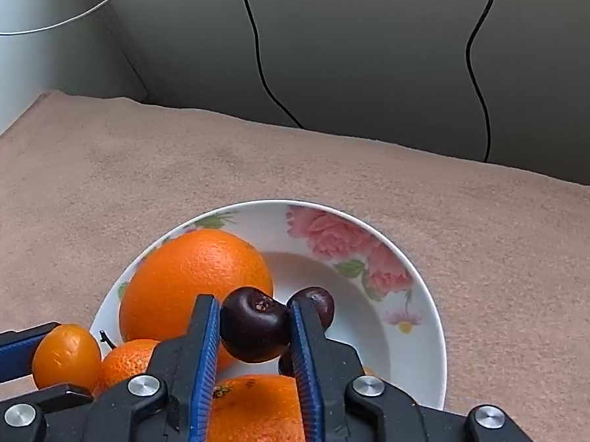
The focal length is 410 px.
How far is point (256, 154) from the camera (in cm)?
28.6
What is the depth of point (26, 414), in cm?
6.4
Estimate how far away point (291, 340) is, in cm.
10.6
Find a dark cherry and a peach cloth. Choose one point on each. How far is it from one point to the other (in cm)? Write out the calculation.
Dark cherry: at (256, 329), depth ≈ 11.5 cm
Peach cloth: at (574, 300), depth ≈ 15.6 cm
Offset across the image ≈ 16.7 cm
Depth offset = 15.6 - 11.5 = 4.1 cm
Straight-line distance = √(offset across the image² + depth offset²) = √(16.7² + 4.1²) = 17.2 cm
